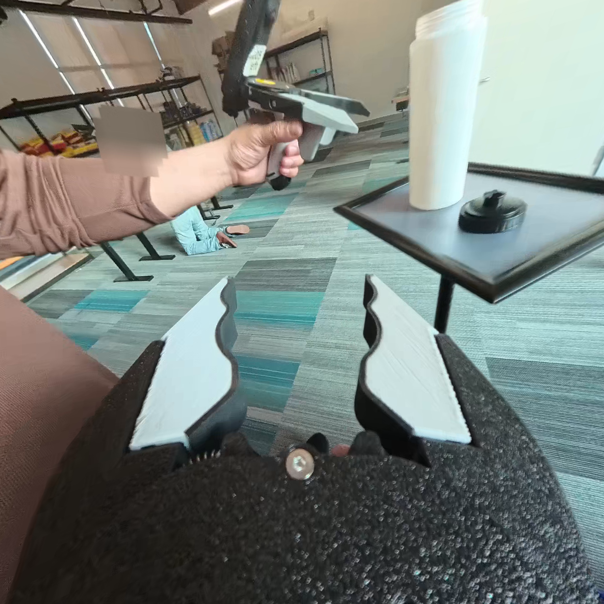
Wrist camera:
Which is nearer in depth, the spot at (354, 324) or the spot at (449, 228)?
the spot at (449, 228)
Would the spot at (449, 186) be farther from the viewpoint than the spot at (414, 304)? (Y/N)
N
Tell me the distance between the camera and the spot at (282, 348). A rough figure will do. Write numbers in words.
five feet
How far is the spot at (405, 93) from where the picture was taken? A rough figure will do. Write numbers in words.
ten feet
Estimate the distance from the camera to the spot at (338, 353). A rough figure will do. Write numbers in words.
five feet
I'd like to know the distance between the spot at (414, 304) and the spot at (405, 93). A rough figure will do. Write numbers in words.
ten feet
